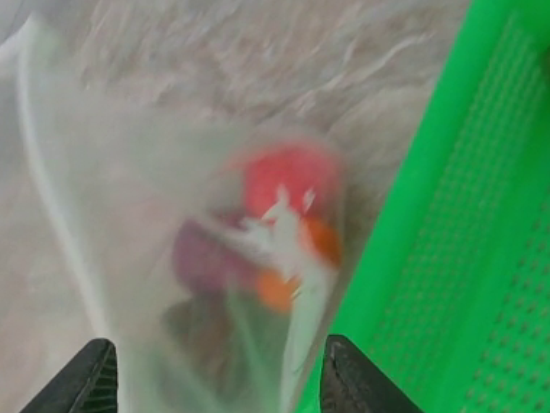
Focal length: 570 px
Which has the lower depth value, point x=188, y=103 or point x=540, y=255? Tell me briefly.
Point x=540, y=255, by the look of it.

Which has the lower depth value, point x=322, y=213 or point x=443, y=113? Tell me briefly.
Point x=443, y=113, by the look of it.

Which has the lower depth value, point x=290, y=9 or point x=421, y=396? Tell me briefly.
Point x=421, y=396, by the look of it.

please estimate depth for point x=227, y=139
Answer in a sentence.
That's 19.5 inches.

